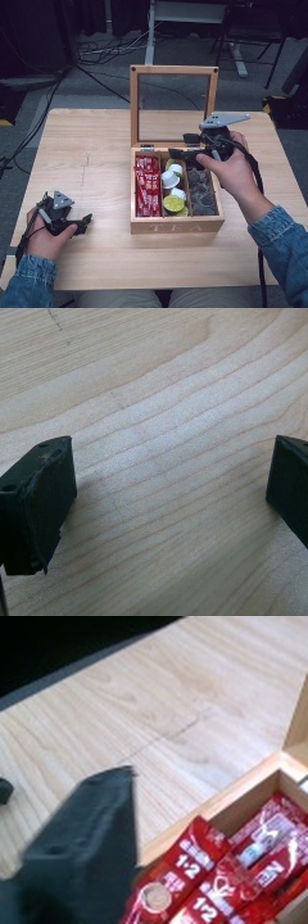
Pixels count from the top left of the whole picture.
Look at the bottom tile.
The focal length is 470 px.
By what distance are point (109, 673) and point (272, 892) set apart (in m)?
0.33

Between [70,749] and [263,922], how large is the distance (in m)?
0.27

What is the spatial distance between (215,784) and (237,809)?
103mm

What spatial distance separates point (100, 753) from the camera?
0.43 m

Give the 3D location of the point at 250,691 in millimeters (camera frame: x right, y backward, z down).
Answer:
(93, -441, -76)

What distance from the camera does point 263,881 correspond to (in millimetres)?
250

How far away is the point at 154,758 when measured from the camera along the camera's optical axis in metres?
0.41

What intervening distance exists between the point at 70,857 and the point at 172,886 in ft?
0.59

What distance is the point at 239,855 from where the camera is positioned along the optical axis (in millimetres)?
267

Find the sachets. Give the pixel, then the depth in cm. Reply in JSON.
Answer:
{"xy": [209, 903], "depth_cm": 23.6}

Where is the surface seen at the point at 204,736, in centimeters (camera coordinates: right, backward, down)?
(4.6, -41.4, -3.0)

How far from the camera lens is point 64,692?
1.654ft

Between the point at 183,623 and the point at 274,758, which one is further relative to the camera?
the point at 183,623

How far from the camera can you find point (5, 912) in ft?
0.21

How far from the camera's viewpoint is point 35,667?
124.4 cm

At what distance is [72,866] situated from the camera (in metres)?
0.07

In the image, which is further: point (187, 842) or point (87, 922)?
point (187, 842)

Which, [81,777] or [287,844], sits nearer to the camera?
[287,844]
